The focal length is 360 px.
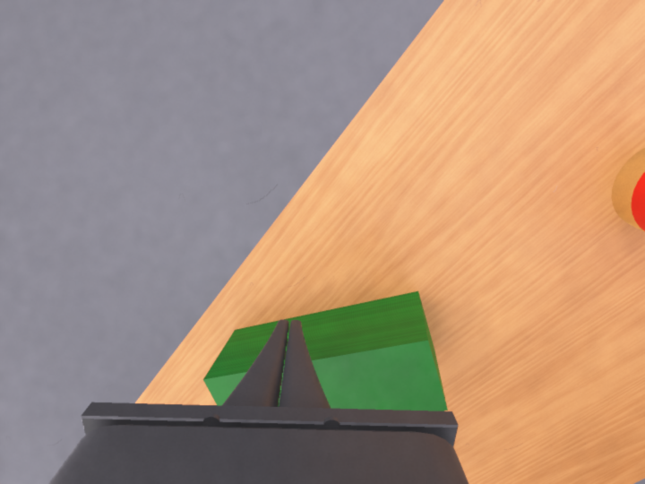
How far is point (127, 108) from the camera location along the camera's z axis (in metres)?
0.19

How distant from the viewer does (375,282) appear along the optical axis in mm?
210

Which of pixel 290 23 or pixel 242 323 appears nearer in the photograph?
pixel 290 23

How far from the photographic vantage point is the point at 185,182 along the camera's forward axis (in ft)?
0.67

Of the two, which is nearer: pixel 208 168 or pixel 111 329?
pixel 208 168

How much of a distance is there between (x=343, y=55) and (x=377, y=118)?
0.110 feet

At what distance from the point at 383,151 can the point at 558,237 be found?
0.10 meters

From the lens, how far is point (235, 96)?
0.18 meters

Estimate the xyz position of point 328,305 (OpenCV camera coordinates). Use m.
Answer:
(0.004, 0.039, 0.221)

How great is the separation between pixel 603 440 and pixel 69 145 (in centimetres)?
37.6

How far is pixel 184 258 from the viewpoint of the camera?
22.5 cm

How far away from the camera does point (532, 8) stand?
0.15m

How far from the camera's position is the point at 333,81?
6.84 inches

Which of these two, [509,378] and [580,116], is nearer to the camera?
[580,116]

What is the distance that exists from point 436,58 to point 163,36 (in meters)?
0.13

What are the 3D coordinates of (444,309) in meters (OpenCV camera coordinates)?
(0.072, 0.040, 0.210)

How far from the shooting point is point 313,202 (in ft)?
0.65
